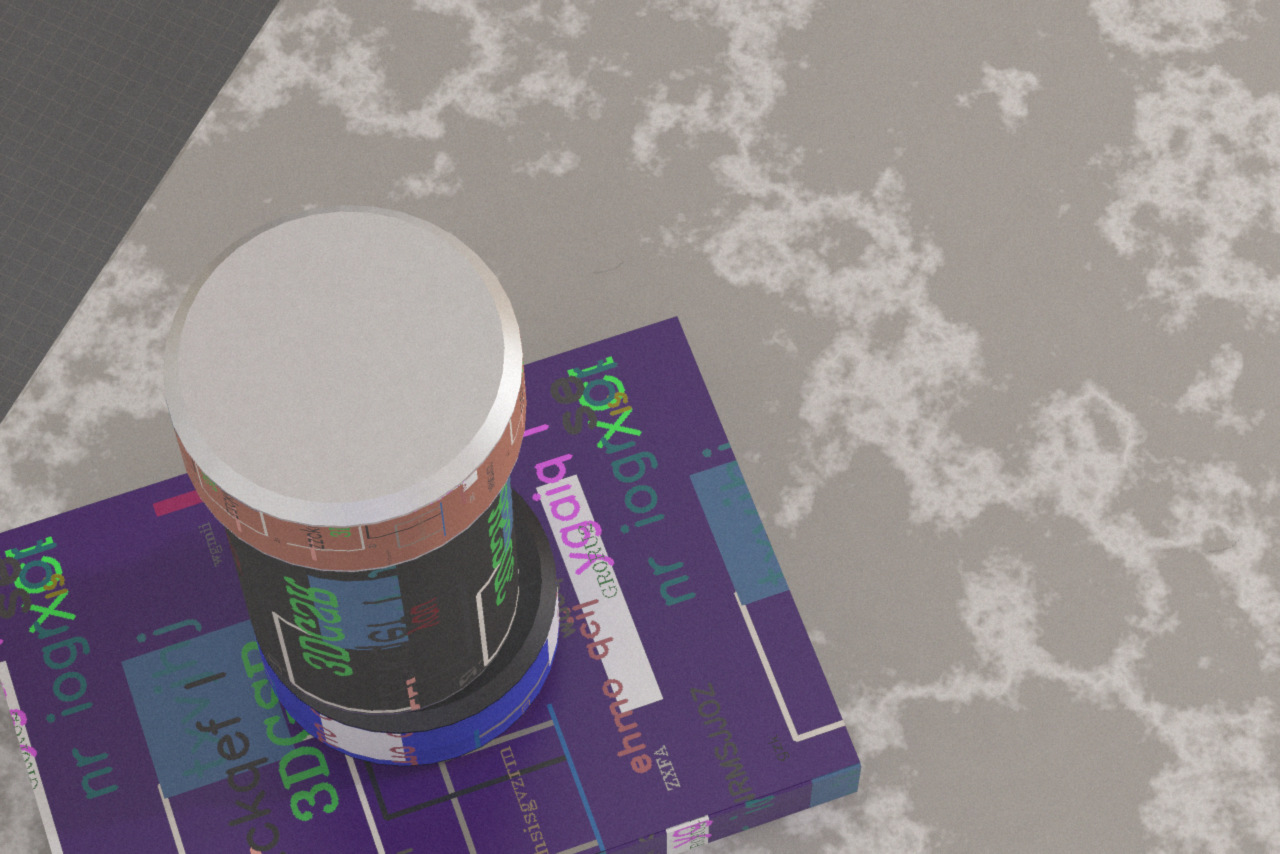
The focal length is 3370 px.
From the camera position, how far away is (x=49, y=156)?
1797 millimetres

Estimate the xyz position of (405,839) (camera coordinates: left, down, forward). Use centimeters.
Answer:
(6.5, 11.4, 93.0)

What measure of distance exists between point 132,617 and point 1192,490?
313 mm

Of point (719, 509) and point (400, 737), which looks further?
point (719, 509)

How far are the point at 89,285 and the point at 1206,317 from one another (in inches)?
34.30

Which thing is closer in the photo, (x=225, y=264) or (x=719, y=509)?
(x=225, y=264)

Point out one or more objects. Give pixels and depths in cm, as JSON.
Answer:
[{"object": "can", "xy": [346, 387], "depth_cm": 79.0}]

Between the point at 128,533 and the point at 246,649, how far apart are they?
51 millimetres

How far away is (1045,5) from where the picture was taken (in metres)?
1.073

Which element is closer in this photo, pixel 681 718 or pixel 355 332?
pixel 355 332

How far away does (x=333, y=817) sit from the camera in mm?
933

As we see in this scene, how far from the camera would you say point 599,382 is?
99.1 cm

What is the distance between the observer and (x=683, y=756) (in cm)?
94.1

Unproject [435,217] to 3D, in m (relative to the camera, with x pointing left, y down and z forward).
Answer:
(0.063, -0.065, 1.040)

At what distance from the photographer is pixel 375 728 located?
911 millimetres

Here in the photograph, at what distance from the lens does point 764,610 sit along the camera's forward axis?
0.960 meters

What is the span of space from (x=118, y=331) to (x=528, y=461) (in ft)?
0.456

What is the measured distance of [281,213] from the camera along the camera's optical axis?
104.1 cm
